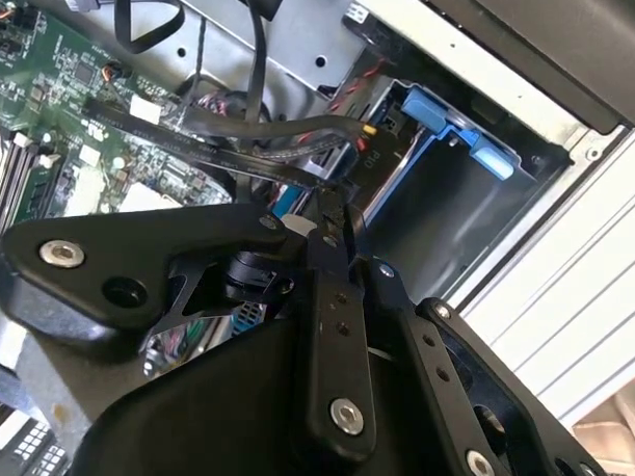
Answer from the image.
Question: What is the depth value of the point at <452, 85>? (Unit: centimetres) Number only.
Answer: 14.7

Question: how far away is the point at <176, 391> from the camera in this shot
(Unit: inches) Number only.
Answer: 2.5

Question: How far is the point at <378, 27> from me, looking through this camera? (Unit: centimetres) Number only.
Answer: 14.8

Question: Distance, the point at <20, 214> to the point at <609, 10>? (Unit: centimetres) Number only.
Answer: 35.4

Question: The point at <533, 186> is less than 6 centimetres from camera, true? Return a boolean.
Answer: false

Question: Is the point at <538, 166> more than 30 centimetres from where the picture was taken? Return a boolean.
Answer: false

